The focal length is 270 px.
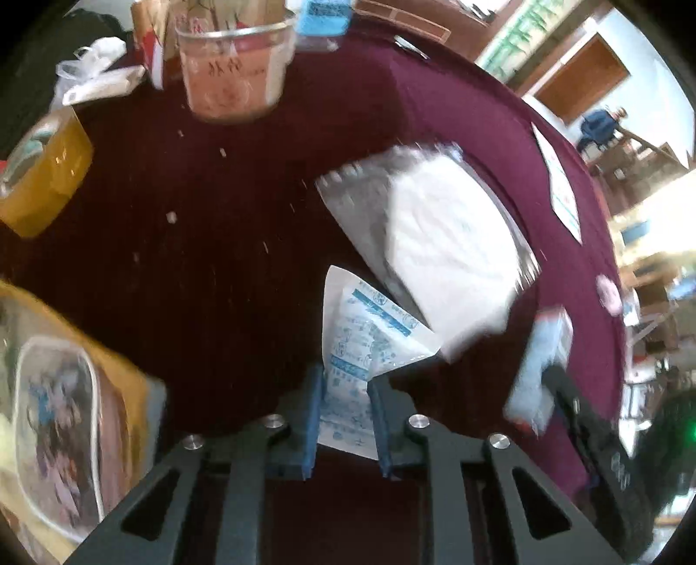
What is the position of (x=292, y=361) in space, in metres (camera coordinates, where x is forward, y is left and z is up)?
(0.132, 0.026, -0.032)

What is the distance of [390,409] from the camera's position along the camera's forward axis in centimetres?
9.0

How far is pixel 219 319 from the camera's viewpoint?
0.126 metres

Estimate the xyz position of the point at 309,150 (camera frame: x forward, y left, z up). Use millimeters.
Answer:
(166, 24, 104)

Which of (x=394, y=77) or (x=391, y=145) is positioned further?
(x=394, y=77)

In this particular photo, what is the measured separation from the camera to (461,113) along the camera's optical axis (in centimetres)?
23.9

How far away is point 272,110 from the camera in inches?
6.58

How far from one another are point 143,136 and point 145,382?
0.603 ft

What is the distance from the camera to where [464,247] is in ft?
0.515

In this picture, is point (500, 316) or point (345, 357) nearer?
point (345, 357)

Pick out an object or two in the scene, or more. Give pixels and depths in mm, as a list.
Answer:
- folded white face mask (440, 243): 155 mm

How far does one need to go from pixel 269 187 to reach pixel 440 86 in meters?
0.283

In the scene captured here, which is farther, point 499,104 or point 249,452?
point 499,104

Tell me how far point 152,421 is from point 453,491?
125 millimetres

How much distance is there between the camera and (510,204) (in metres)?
0.215

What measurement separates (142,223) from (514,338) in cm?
27.3

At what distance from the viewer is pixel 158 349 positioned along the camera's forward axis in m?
0.113

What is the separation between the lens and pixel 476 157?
0.721ft
